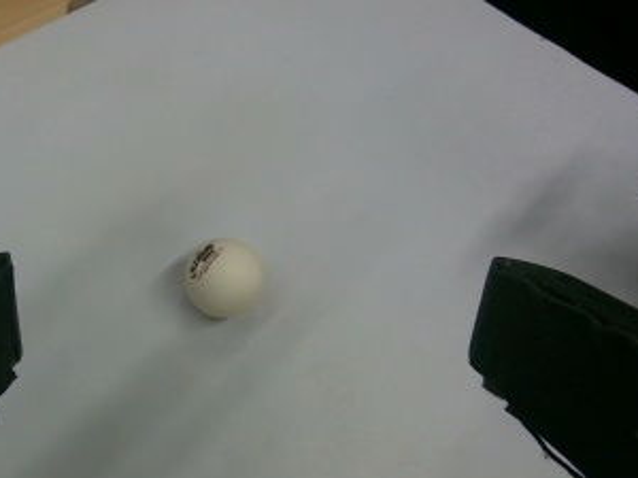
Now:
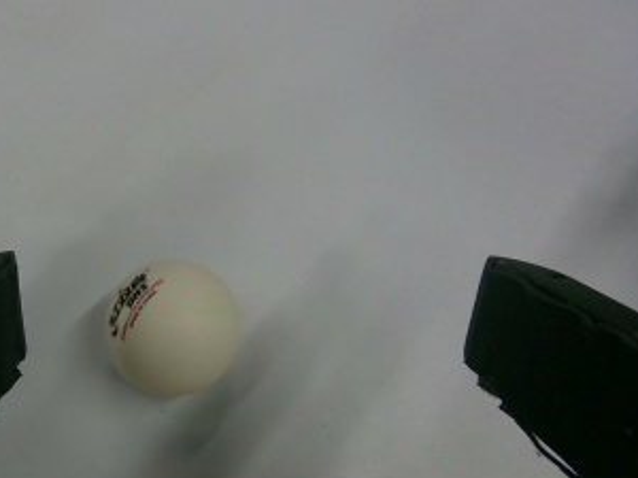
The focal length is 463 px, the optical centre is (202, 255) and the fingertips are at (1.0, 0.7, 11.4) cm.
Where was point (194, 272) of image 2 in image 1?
[240, 245]
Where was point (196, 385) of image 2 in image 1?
[237, 311]
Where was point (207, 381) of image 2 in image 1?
[242, 313]
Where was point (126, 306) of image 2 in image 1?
[202, 261]
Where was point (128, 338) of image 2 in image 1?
[201, 280]
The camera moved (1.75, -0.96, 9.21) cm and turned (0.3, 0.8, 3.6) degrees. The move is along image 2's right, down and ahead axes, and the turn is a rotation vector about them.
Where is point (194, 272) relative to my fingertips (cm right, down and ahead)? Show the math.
Same point in image 1: (240, 245)
Lens distortion: small
Without the rotation = (240, 245) rotated by (-0.3, -0.8, -3.6) degrees = (233, 245)
Parallax in x = 233 − 194 = 39 px
Pixels from centre = 233 − 202 = 31 px
Depth = (focal length × move right − pixels from centre × move ahead) / parallax = (463 × 1.75 − 31 × 9.21) / 39 = (810.25 − 285.51) / 39 = 524.74 / 39 = 13.5 cm
Right of the camera = (x − centre x) × depth / focal length = (194 − 202) × 13.5 / 463 = -0.2 cm
Down from the camera = (y − centre y) × depth / focal length = (272 − 255) × 13.5 / 463 = 0.5 cm
Offset = (right, down, depth) − fingertips = (-0.2, 0.5, 13.5) − (1.0, 0.7, 11.4) = (-1.2, -0.2, 2.1) cm
Between the fingers? no
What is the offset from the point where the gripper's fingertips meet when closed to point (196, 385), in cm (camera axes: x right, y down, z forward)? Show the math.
Same point in image 1: (237, 311)
Lens distortion: small
Without the rotation = (237, 311) rotated by (-0.3, -0.8, -3.6) degrees = (234, 311)
Parallax in y = 311 − 385 = -74 px
Pixels from centre = 311 − 255 = 56 px
Depth = (focal length × move down − pixels from centre × move ahead) / parallax = (463 × (-0.96) − 56 × 9.21) / (-74) = (-444.48 − 515.76) / (-74) = -960.24 / (-74) = 13.0 cm
Right of the camera = (x − centre x) × depth / focal length = (196 − 202) × 13.0 / 463 = -0.2 cm
Down from the camera = (y − centre y) × depth / focal length = (385 − 255) × 13.0 / 463 = 3.7 cm
Offset = (right, down, depth) − fingertips = (-0.2, 3.7, 13.0) − (1.0, 0.7, 11.4) = (-1.2, 3.0, 1.6) cm
Between the fingers? no
